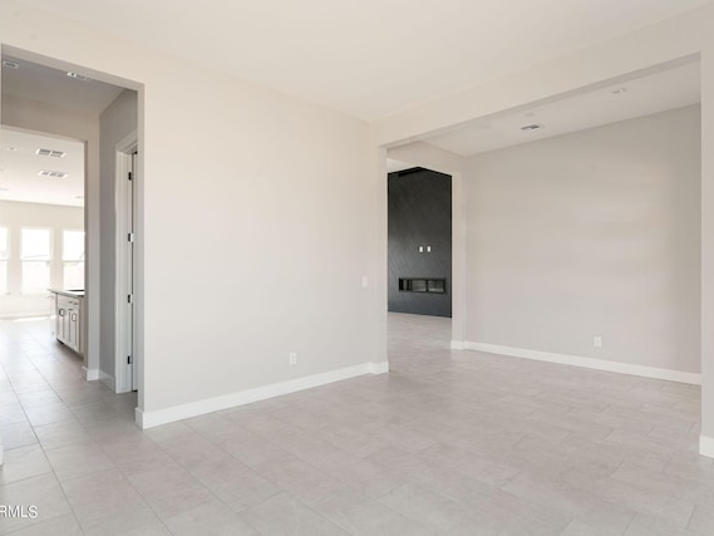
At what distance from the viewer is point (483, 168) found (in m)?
6.45

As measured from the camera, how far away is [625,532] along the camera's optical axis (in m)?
2.00

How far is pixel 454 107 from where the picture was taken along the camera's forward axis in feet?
13.7

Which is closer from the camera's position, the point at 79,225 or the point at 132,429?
the point at 132,429

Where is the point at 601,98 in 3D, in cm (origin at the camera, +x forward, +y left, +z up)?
(434, -246, 171)

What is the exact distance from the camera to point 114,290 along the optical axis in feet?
13.8

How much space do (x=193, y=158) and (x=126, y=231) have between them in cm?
131

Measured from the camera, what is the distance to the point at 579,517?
6.96ft

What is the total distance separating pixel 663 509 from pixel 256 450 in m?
2.34

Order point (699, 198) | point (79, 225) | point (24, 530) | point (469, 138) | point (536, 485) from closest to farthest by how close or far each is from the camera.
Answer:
1. point (24, 530)
2. point (536, 485)
3. point (699, 198)
4. point (469, 138)
5. point (79, 225)

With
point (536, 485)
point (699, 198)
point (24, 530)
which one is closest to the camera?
point (24, 530)

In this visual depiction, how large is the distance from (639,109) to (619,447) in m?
3.67

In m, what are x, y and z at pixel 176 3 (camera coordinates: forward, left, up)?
(2.71, 1.16, 1.70)

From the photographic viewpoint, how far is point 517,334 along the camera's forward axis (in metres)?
6.05

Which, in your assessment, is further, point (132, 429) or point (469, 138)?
point (469, 138)

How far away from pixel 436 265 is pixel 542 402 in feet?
20.6

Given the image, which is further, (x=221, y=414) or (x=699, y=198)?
(x=699, y=198)

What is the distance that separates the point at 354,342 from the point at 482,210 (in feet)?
9.91

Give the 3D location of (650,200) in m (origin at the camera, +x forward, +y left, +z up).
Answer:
(4.90, -3.33, 0.77)

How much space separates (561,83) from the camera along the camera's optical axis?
3.44 metres

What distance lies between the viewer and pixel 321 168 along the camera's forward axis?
4552 mm

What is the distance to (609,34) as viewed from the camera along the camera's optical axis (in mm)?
3122

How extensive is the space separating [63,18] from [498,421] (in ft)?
14.2
